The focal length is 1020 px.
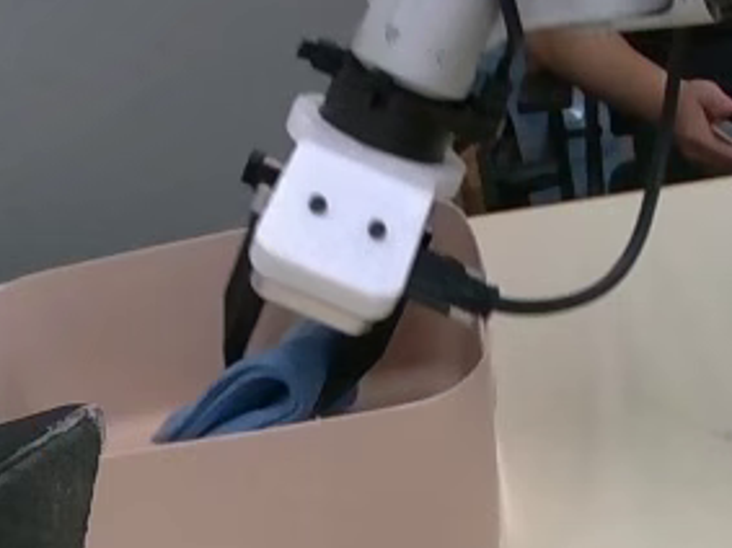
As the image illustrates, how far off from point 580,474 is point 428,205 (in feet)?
0.476

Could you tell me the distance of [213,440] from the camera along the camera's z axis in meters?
0.339

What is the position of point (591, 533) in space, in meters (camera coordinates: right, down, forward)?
(0.086, 0.101, 0.396)

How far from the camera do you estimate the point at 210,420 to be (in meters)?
0.418

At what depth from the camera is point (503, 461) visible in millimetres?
443

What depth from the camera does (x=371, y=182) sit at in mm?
353

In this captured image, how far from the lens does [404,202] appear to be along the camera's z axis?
1.160 feet

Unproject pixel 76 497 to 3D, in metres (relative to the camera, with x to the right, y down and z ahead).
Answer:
(-0.026, 0.020, 0.091)

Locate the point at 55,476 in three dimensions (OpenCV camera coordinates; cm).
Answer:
(-2.6, 1.7, 8.5)

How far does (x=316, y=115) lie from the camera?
1.205 ft

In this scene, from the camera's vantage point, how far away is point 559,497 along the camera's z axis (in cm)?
41.7

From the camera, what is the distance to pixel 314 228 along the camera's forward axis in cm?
34.2

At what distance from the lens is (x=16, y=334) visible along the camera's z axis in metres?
0.497
